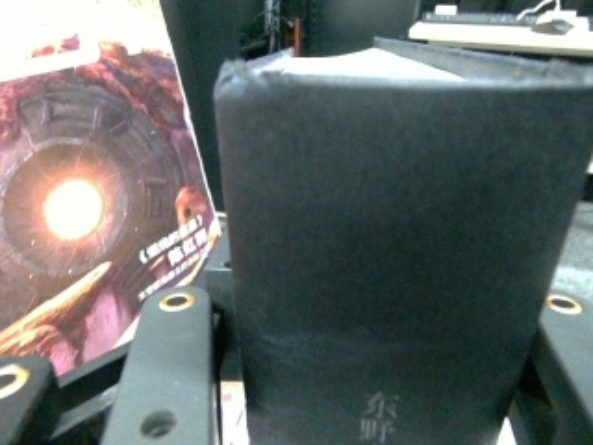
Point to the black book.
(403, 251)
